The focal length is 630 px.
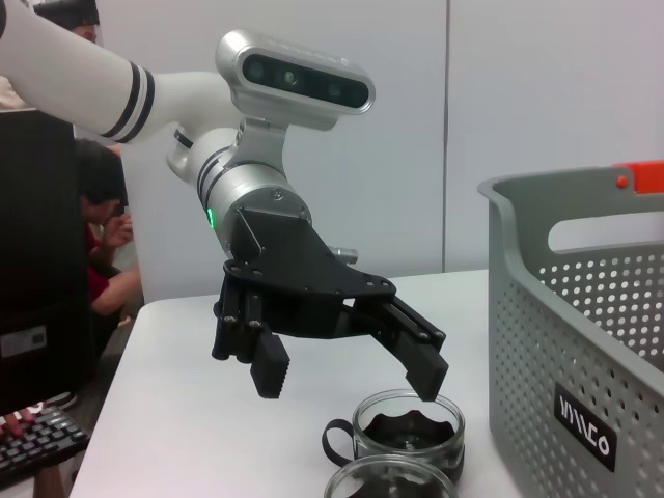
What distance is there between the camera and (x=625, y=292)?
506 mm

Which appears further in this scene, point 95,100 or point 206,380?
point 206,380

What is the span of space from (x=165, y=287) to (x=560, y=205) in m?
0.530

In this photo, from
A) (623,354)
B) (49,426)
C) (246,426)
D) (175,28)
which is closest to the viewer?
(623,354)

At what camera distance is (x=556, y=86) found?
79.4 cm

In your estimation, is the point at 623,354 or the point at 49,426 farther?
the point at 49,426

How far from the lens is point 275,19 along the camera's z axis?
0.731 m

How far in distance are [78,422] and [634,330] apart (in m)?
0.750

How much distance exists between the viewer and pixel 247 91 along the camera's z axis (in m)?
0.360

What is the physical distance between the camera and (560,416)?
348mm

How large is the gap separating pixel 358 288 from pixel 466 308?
410 mm

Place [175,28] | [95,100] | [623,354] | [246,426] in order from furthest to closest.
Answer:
[175,28] > [246,426] > [95,100] > [623,354]

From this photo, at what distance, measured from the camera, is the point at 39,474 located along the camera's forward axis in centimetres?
79.3

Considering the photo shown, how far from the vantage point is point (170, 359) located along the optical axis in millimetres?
633

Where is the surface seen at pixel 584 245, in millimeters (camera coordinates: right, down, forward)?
(338, -11, 869)

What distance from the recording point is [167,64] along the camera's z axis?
0.735m

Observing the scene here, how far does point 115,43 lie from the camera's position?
721 millimetres

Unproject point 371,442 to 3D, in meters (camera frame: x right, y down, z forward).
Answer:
(0.022, 0.124, 0.413)

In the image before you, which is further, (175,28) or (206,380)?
(175,28)

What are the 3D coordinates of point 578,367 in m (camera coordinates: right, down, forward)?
(0.122, 0.058, 0.321)

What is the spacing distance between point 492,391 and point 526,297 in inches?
4.71

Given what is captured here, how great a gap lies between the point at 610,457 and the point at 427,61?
22.44 inches

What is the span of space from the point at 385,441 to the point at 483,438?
8.8cm
